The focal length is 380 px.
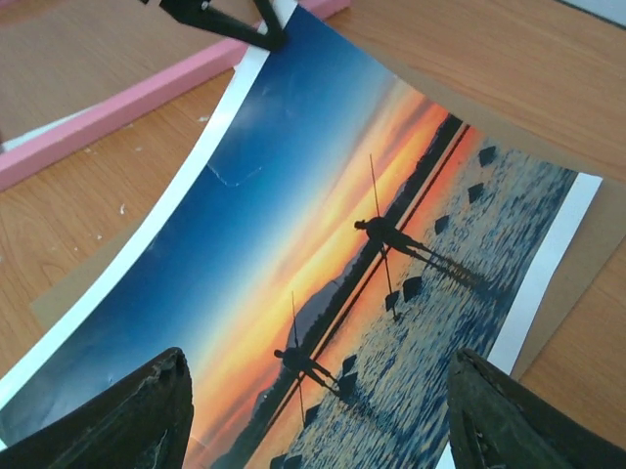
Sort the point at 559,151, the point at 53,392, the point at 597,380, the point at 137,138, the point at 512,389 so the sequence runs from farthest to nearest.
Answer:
the point at 137,138
the point at 559,151
the point at 53,392
the point at 597,380
the point at 512,389

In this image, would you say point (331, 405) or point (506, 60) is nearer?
point (331, 405)

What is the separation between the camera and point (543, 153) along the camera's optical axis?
1.094 ft

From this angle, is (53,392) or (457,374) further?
(53,392)

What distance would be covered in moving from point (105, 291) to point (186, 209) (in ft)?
0.305

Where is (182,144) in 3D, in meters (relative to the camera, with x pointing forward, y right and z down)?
(0.375, -0.128, -0.087)

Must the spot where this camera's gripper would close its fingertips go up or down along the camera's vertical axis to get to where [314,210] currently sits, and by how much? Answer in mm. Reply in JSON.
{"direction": "up", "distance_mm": 51}

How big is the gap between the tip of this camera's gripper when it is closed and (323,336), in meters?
0.186

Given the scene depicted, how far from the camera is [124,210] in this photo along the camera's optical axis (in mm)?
345

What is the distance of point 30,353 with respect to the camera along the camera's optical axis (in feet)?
0.954

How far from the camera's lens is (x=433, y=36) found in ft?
1.359

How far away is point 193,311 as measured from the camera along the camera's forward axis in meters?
0.294

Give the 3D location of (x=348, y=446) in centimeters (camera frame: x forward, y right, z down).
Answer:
(24.5, 2.3, 13.8)

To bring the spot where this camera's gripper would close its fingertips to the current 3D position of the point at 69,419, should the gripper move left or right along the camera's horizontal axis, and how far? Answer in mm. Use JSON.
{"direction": "left", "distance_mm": 40}

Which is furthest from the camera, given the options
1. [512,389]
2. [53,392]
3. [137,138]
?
[137,138]

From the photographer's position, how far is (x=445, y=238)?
0.303 meters

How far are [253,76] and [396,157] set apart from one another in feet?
0.459

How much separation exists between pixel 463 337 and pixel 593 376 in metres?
0.085

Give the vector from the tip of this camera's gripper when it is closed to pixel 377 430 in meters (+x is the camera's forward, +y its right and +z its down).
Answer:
(0.152, 0.040, 0.096)

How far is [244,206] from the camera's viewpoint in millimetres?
328

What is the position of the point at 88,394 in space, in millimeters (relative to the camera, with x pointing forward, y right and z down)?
(272, -161, 116)

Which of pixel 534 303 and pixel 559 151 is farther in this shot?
pixel 559 151

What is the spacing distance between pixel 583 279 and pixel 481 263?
73mm

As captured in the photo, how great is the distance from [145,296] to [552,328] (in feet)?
0.997

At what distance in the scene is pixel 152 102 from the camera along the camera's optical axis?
0.393m

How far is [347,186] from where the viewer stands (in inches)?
12.94

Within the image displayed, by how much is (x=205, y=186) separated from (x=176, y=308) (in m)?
0.109
